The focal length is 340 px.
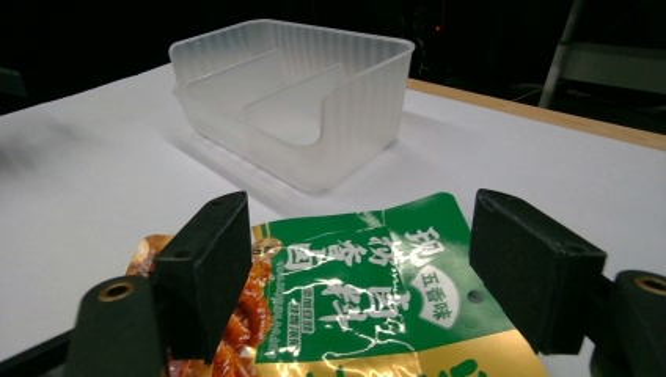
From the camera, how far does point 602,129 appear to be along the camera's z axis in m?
0.366

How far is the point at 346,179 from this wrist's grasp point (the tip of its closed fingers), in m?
0.191

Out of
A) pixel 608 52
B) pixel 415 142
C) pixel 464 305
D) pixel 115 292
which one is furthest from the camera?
pixel 608 52

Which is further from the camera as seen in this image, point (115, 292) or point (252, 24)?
point (252, 24)

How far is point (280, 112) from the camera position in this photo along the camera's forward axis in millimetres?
321

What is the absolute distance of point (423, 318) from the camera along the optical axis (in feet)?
0.602

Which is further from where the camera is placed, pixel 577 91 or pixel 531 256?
pixel 577 91

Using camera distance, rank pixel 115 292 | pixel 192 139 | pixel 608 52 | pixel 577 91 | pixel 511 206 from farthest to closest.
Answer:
pixel 577 91 → pixel 608 52 → pixel 192 139 → pixel 511 206 → pixel 115 292

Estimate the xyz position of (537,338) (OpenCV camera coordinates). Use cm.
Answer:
(4.3, 3.2, 7.1)

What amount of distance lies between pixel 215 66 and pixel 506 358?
0.387 meters

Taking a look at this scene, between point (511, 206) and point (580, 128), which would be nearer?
point (511, 206)

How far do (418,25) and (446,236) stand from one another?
1948 mm

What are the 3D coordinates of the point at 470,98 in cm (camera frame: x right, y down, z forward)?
(18.3, -12.0, 45.3)

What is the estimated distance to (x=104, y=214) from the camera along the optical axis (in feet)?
0.959

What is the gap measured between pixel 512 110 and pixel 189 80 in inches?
15.08

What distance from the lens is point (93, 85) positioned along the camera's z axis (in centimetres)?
112.4

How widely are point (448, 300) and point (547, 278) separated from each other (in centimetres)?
12.8

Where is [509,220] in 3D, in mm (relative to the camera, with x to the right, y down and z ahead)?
(42, 8, 81)

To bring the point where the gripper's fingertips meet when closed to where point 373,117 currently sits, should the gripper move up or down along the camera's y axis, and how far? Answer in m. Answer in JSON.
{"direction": "up", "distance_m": 0.066}

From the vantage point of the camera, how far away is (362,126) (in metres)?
0.282

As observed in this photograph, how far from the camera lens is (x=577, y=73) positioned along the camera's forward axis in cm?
139.9

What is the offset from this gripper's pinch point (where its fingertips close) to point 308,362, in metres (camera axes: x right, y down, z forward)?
(-0.021, 0.081, 0.059)

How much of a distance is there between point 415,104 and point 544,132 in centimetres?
14.0

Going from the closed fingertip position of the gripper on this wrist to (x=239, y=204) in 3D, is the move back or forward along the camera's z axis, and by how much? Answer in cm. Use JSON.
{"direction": "back", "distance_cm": 2.3}

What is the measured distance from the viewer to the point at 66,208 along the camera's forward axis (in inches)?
11.95

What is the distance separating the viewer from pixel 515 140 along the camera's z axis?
0.335m

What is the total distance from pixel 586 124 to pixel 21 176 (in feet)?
1.987
